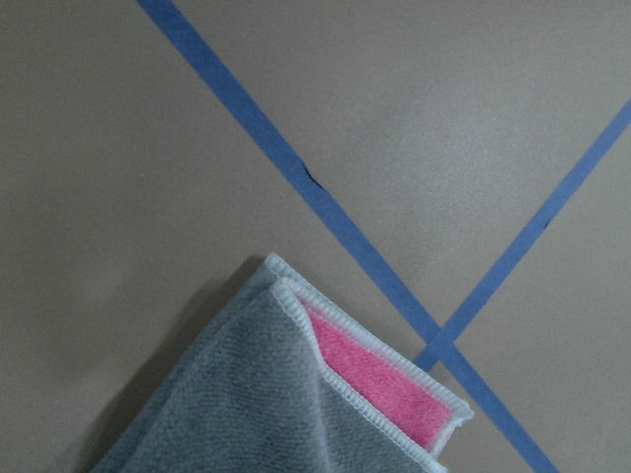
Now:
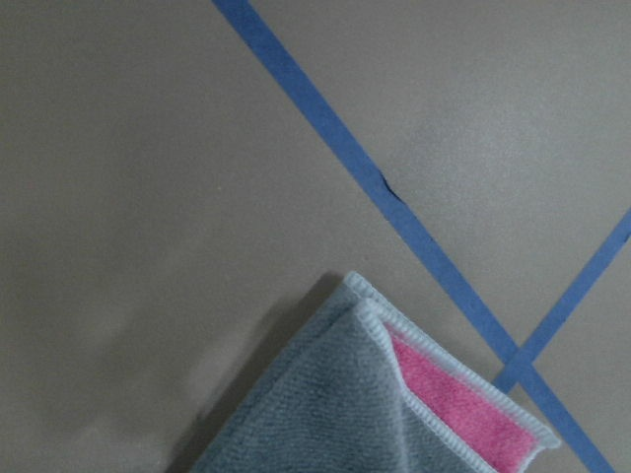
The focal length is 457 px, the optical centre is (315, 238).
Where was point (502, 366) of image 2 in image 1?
[424, 344]
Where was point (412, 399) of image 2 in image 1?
[331, 375]
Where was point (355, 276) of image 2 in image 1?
[274, 257]
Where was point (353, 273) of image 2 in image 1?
[273, 255]
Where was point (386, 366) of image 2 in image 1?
[303, 342]
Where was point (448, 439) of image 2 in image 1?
[367, 412]
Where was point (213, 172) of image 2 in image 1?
[136, 160]
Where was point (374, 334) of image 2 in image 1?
[289, 310]
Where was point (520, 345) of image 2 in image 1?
[441, 325]
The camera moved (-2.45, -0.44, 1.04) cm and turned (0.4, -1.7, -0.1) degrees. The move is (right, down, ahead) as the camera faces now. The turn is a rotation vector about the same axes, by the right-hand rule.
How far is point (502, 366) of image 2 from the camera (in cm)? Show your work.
In image 1: (424, 344)
Lens distortion: small
Without the rotation = (424, 344) rotated by (-0.4, 1.7, 0.1) degrees = (438, 348)
Disparity in x = 438 - 502 = -64 px
Pixels from centre = 438 - 315 = 123 px
Depth = (focal length × move right - pixels from centre × move ahead) / disparity = (457 × (-2.45) - 123 × 1.04) / (-64) = (-1119.65 - 127.92) / (-64) = -1247.57 / (-64) = 19.5 cm
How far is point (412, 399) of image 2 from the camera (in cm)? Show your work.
In image 1: (331, 375)
Lens distortion: small
Without the rotation = (331, 375) rotated by (-0.4, 1.7, 0.1) degrees = (344, 379)
Disparity in x = 344 - 412 = -68 px
Pixels from centre = 344 - 315 = 29 px
Depth = (focal length × move right - pixels from centre × move ahead) / disparity = (457 × (-2.45) - 29 × 1.04) / (-68) = (-1119.65 - 30.16) / (-68) = -1149.81 / (-68) = 16.9 cm
